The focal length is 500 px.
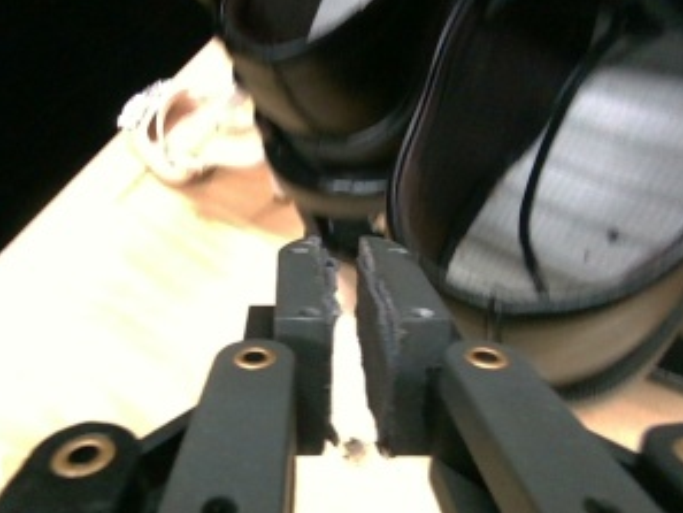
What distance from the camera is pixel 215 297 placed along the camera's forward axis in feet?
1.177

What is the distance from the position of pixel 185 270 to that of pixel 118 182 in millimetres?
141

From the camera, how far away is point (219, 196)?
41.2cm

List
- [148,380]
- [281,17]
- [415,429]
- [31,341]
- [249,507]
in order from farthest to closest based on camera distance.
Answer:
[31,341]
[148,380]
[281,17]
[415,429]
[249,507]

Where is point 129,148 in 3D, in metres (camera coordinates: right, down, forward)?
(-0.210, -0.107, 0.478)

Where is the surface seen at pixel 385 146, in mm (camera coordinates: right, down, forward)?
(19, -49, 224)

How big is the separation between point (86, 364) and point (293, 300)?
1.088 ft

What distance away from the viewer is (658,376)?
26.1 cm

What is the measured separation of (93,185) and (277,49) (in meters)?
0.363

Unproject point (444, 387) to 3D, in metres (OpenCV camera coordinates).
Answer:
(0.015, 0.019, 0.073)

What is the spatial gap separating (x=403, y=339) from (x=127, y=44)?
114.4 centimetres

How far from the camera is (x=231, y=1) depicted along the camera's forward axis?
0.192m

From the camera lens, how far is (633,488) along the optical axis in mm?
51

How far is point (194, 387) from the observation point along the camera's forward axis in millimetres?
324

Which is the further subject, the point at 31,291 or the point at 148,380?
the point at 31,291

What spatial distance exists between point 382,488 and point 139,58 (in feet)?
3.473

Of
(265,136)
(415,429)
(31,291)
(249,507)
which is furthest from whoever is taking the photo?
(31,291)

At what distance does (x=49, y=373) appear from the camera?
357 mm

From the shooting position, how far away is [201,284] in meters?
0.369

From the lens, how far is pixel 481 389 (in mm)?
65

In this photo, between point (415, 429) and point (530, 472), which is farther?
point (415, 429)

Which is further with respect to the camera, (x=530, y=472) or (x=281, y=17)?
(x=281, y=17)

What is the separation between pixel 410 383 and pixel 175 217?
0.369 m
